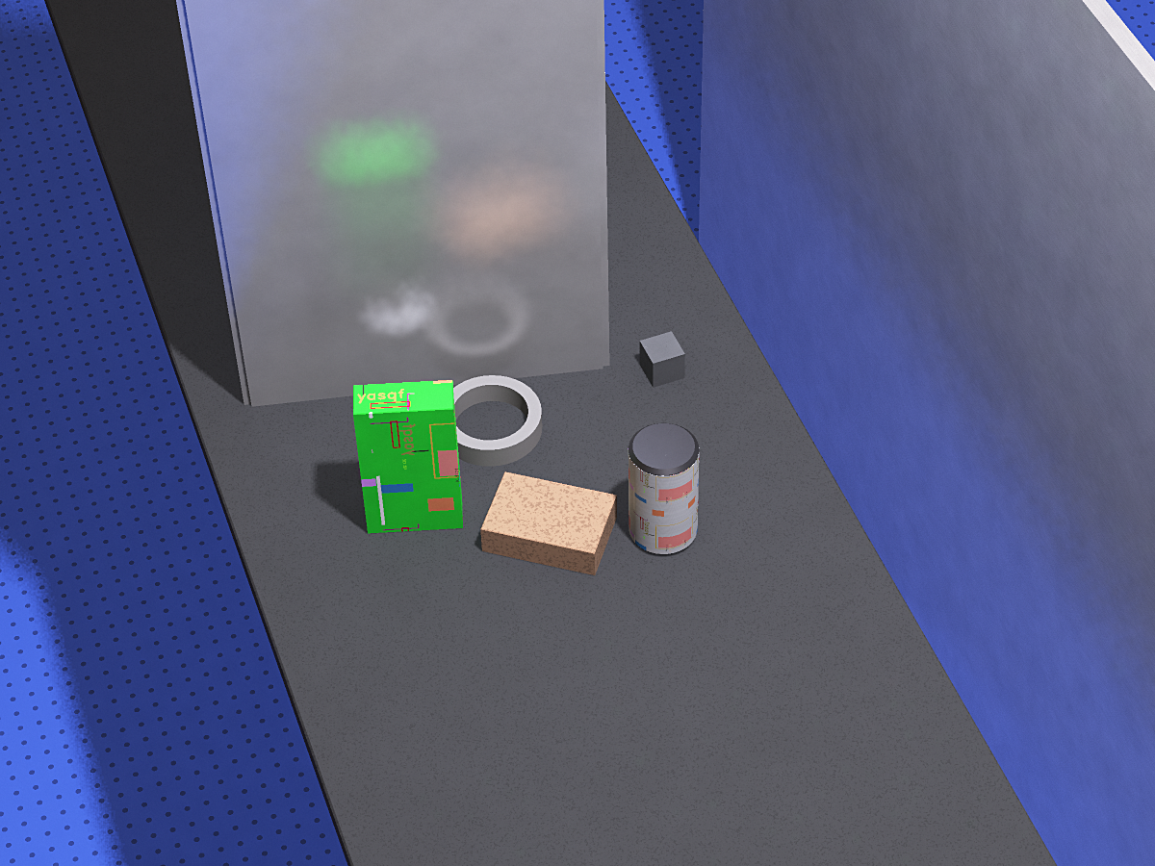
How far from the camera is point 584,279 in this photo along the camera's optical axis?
99.41 inches

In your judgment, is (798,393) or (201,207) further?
(798,393)

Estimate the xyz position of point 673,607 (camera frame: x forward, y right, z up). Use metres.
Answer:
(2.407, 0.090, -0.164)

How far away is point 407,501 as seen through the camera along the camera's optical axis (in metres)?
2.445

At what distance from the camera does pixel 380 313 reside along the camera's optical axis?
2.522 meters

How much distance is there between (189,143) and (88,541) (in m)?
0.822

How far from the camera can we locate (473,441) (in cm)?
252.4

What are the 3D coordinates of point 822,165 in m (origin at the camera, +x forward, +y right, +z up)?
(3.193, 0.305, 0.334)

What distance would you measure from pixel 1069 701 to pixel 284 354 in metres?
0.984

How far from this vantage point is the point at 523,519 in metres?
2.441

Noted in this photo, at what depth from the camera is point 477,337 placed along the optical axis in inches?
100.96

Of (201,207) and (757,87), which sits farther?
(757,87)

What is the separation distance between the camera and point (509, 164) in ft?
7.883

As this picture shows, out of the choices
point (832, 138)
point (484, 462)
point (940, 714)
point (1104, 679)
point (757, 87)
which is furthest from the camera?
point (757, 87)

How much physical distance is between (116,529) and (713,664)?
4.542 feet

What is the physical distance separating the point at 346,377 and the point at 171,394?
1.161 metres

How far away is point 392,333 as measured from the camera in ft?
8.349

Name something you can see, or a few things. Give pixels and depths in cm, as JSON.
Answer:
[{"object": "can", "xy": [663, 488], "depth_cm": 237.5}, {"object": "cube", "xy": [662, 359], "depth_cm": 257.9}]
